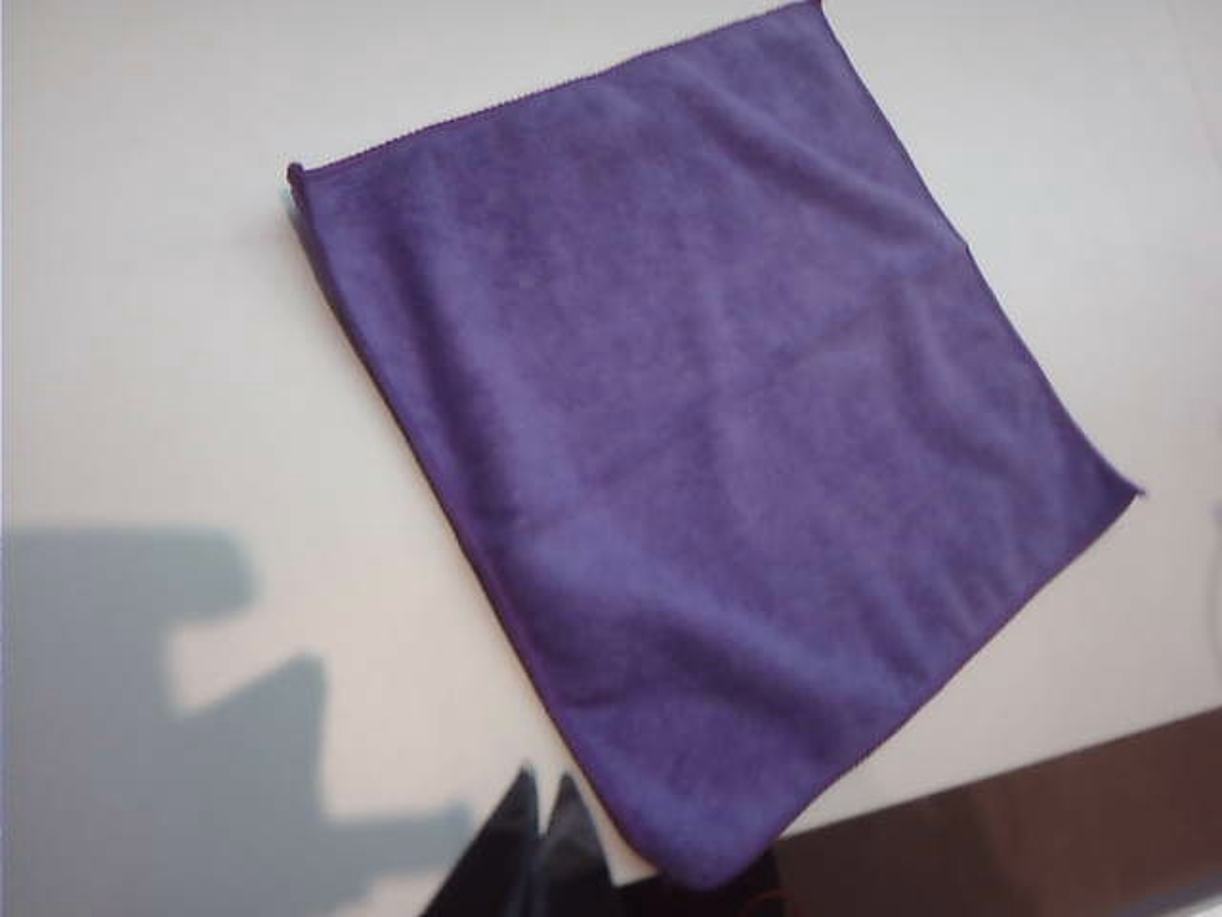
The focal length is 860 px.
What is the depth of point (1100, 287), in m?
0.471
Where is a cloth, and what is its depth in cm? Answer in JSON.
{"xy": [753, 459], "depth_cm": 36.4}
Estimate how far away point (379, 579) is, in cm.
30.1
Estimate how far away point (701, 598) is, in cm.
33.7
